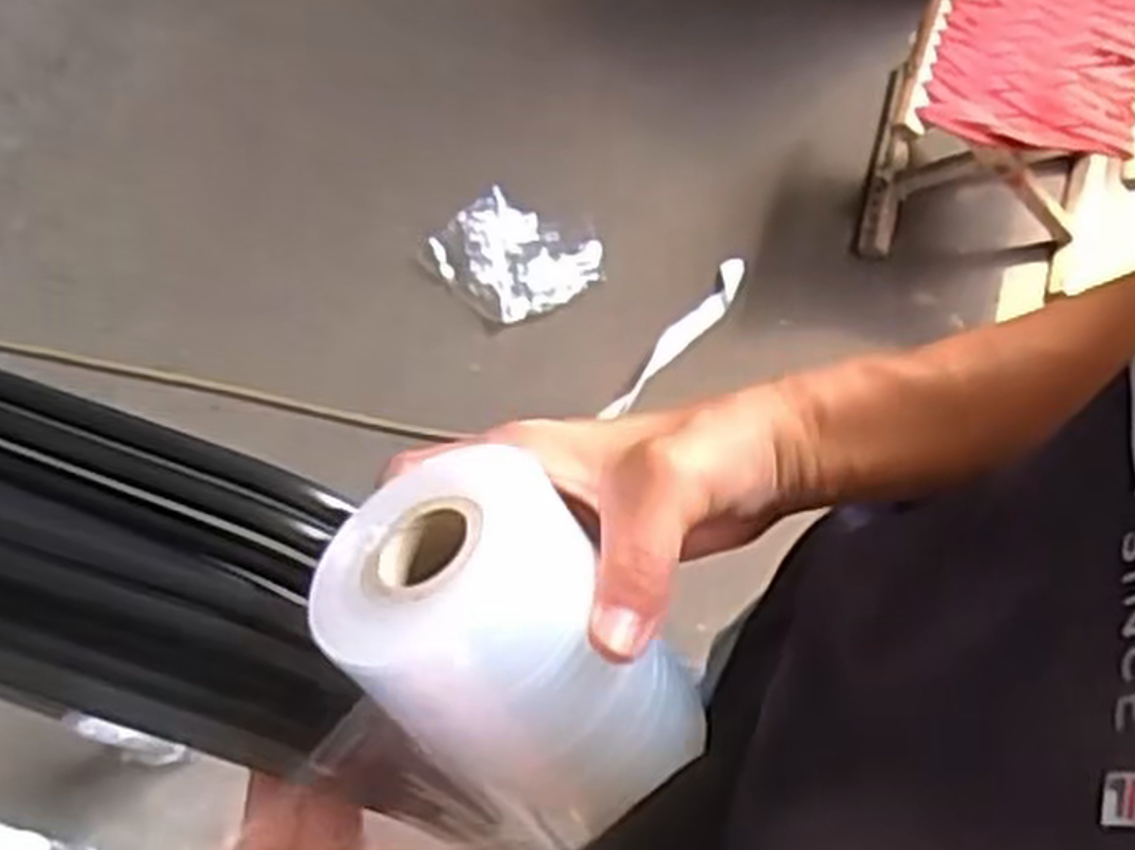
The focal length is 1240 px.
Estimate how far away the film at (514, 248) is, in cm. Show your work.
Opposite edges: (466, 204), (567, 306)
Physical size ~ 17.5 cm
Apparent size = sqrt((567 - 466)**2 + (306 - 204)**2) = 144 px
Distance = focal length * physical size / apparent size = 1240 * 17.5 / 144 = 150.7 cm
